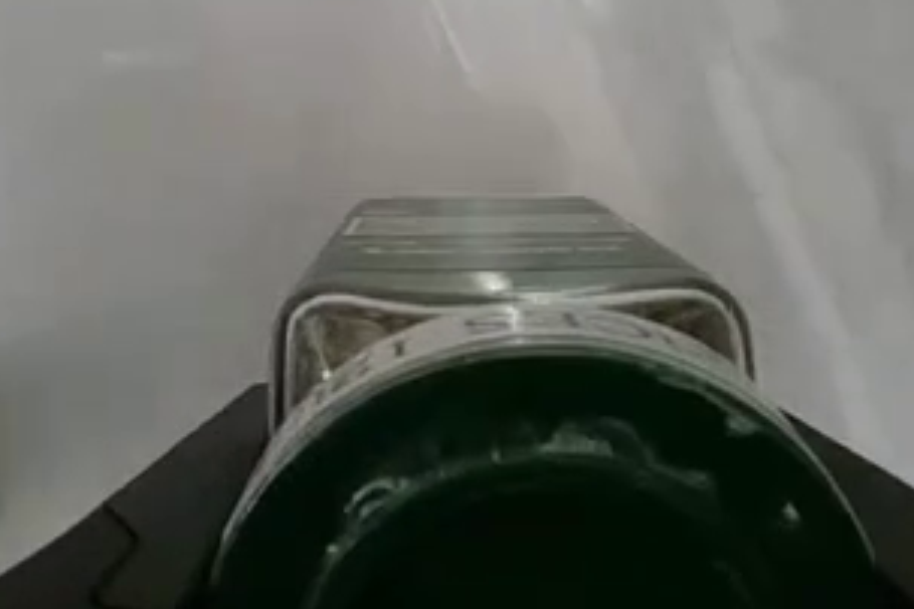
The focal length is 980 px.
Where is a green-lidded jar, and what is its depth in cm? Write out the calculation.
Location: (544, 574)
Endpoints: (221, 549), (863, 544)
Size in the image = sqrt((863 - 221)**2 + (549 - 544)**2) = 642 px
True size ~ 4.2 cm
Distance from the camera = focal length * true size / size in the image = 980 * 4.2 / 642 = 6.4 cm
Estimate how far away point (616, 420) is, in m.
0.06
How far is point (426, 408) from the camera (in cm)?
6.4
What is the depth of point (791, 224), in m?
0.19
